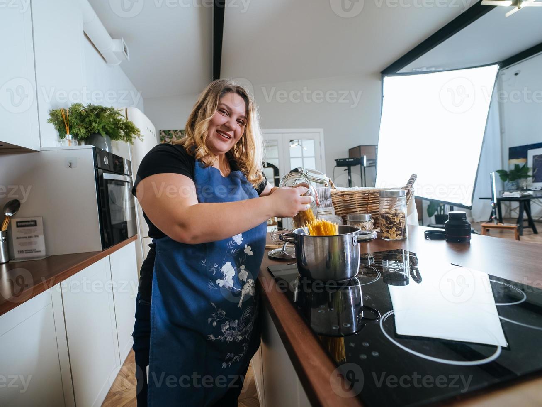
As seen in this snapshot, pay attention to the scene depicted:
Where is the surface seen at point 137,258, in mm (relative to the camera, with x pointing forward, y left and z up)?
(2822, 1390, -568)

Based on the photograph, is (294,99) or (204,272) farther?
(294,99)

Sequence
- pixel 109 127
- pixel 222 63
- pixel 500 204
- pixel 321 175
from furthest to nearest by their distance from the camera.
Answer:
pixel 500 204, pixel 222 63, pixel 109 127, pixel 321 175

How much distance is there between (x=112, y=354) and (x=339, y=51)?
201 inches

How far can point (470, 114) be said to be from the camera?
9.54 ft

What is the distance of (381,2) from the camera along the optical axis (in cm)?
358

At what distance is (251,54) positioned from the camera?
417 centimetres

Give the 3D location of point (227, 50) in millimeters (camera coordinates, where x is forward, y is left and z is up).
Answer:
(3875, 627, 2179)

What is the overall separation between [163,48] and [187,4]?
770 millimetres

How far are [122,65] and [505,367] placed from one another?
4.33 m

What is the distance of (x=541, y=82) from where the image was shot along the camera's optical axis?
556 cm

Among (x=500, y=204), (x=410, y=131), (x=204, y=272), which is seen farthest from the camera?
(x=500, y=204)

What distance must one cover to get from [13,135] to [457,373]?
5.82 feet

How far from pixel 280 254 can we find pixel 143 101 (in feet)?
15.7

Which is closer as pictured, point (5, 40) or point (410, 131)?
point (5, 40)

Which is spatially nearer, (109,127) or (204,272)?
(204,272)

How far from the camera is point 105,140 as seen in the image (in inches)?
72.7

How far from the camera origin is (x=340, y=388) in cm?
33

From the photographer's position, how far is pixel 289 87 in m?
5.62

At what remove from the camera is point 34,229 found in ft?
4.68

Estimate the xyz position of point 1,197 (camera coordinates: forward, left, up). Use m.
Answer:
(1.41, 1.42, 0.03)

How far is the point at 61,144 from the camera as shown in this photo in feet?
5.70

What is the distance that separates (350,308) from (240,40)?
404 centimetres
